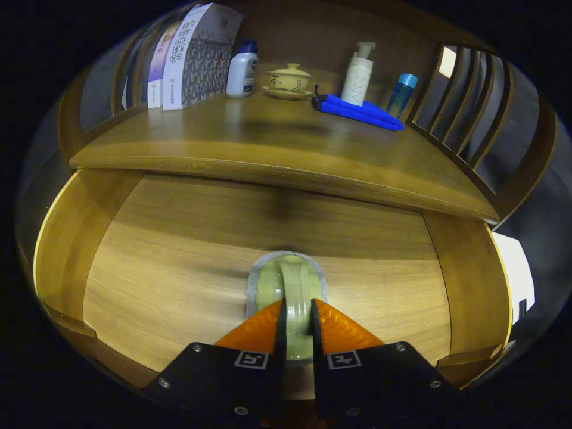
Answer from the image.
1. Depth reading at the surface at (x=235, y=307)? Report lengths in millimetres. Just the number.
152
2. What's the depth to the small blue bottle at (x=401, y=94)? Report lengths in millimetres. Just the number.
238
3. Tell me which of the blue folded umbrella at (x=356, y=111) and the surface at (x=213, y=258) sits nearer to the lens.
surface at (x=213, y=258)
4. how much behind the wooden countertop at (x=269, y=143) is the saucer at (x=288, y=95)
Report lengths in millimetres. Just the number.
111
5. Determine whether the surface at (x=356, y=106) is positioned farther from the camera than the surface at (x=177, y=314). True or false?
True.
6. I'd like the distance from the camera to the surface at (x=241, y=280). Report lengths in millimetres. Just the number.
172
